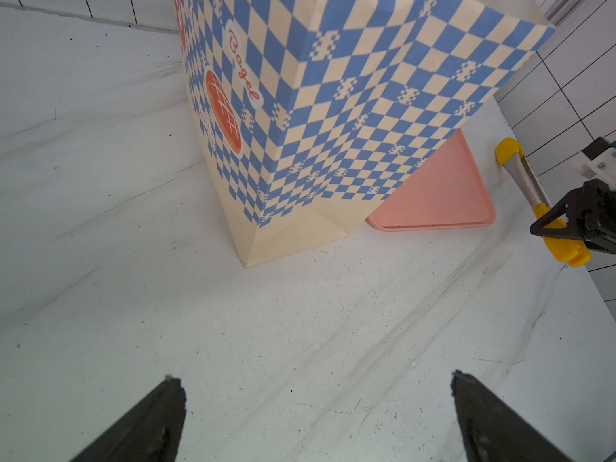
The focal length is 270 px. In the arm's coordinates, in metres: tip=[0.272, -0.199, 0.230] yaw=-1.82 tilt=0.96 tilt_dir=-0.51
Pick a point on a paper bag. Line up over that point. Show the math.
Paper bag: pixel (334, 84)
Where the gripper would land: (237, 375)
Offset right in the image ≈ 0.001 m
Offset up in the image ≈ 0.109 m
Image right, in the arm's axes = (cos(yaw), sin(yaw)) = (cos(-1.82), sin(-1.82)) = (-0.247, -0.969)
Image up, in the arm's axes = (-sin(yaw), cos(yaw)) = (0.969, -0.247)
Move = offset right * image right + offset up * image up = 0.001 * (-0.247, -0.969) + 0.109 * (0.969, -0.247) = (0.105, -0.028) m
Goal = tip + move = (0.272, -0.199) + (0.105, -0.028) = (0.377, -0.227) m
Distance to move = sqrt(0.105^2 + (-0.028)^2) = 0.109 m
Lined up to begin with (within 0.02 m)? 0.109 >= 0.02, so no
